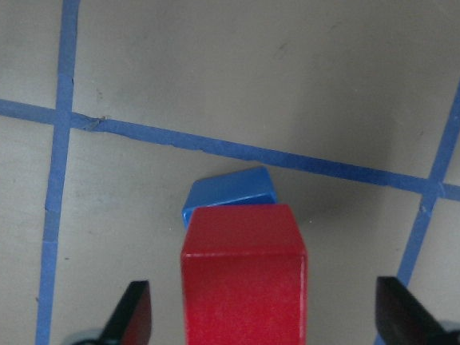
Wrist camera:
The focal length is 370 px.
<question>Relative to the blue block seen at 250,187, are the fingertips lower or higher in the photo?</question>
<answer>In the photo, the fingertips appear lower than the blue block seen at 250,187.</answer>
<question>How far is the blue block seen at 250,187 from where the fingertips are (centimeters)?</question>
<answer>About 5.7 cm from the blue block seen at 250,187.</answer>
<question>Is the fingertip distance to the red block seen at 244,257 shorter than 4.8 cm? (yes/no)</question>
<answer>Yes</answer>
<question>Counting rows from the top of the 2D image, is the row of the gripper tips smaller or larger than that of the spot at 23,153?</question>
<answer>The row number is larger for the gripper tips.</answer>
